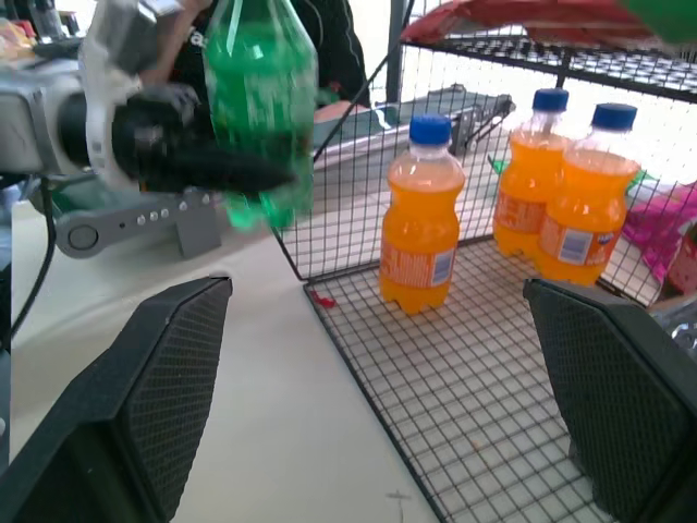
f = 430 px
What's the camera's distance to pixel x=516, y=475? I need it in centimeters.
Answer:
25.2 centimeters
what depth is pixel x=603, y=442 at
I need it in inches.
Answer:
2.8 inches
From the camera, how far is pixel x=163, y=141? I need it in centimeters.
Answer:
23.2 centimeters
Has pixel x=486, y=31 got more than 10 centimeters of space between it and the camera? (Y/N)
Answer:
Y
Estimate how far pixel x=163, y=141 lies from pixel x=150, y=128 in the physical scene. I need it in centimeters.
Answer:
0.9 centimeters
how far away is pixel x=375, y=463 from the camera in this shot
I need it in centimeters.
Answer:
25.8 centimeters
